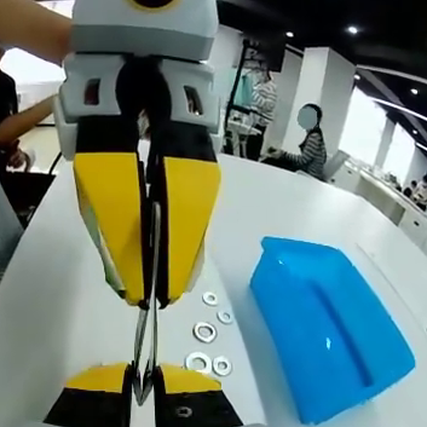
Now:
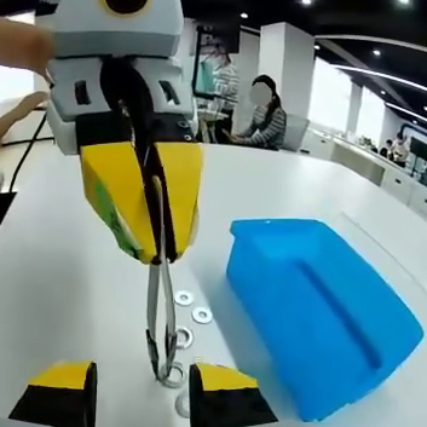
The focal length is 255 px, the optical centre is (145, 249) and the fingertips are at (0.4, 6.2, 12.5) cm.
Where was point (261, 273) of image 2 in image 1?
[281, 289]
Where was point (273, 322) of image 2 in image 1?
[289, 331]
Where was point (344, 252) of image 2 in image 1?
[356, 281]
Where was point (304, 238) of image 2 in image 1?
[322, 263]
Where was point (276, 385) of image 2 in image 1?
[282, 386]
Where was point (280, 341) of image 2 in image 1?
[289, 350]
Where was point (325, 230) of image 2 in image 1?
[342, 258]
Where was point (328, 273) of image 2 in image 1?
[339, 298]
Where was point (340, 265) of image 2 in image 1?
[351, 292]
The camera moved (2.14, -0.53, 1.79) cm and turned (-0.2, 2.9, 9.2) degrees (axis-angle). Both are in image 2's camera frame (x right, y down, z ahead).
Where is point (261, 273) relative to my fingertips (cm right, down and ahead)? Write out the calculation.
Same point in image 1: (281, 289)
Lens distortion: too large to triangulate
Depth ≈ 16.5 cm
Right of the camera ≈ 8.1 cm
Down from the camera ≈ 1.7 cm
From the fingertips = (right, down, depth) − fingertips = (8.1, 1.7, 16.5) − (0.4, 6.2, 12.5) = (7.7, -4.5, 4.0) cm
Between the fingers? no
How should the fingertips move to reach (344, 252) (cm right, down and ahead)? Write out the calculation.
Same point in image 1: (356, 281)
Lens distortion: too large to triangulate
Depth ≈ 18.8 cm
Right of the camera ≈ 18.7 cm
Down from the camera ≈ 0.2 cm
From the fingertips = (right, down, depth) − fingertips = (18.7, 0.2, 18.8) − (0.4, 6.2, 12.5) = (18.3, -6.0, 6.3) cm
Between the fingers? no
